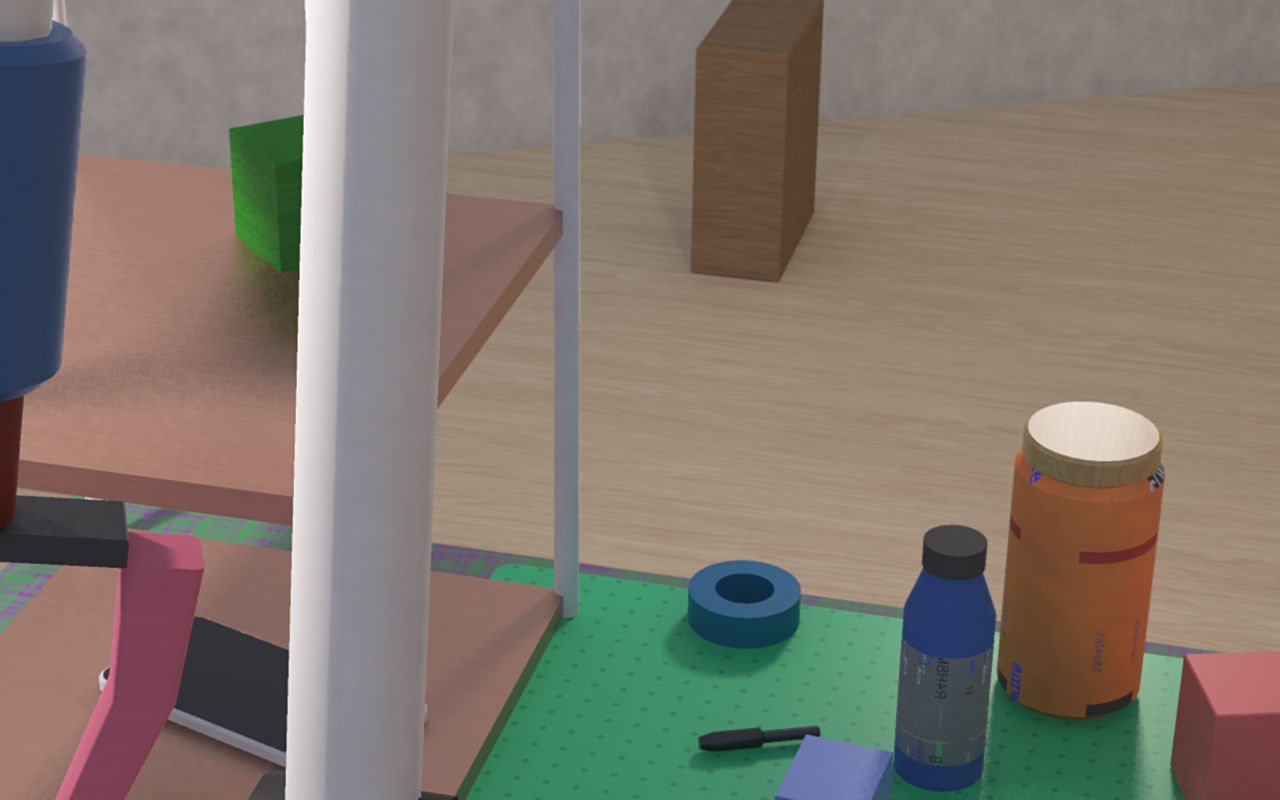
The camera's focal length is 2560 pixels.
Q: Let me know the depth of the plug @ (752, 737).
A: 1.26 m.
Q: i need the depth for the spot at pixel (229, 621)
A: 1.34 m.
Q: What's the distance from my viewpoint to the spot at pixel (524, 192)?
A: 4.40 m.
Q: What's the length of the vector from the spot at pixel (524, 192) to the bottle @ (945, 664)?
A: 3.25 m.
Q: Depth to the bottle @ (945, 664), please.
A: 1.21 m.
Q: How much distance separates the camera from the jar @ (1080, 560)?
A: 1.25 m.
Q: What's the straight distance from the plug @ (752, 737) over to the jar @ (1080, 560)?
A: 0.18 m.
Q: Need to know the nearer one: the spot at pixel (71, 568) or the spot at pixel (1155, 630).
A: The spot at pixel (71, 568).
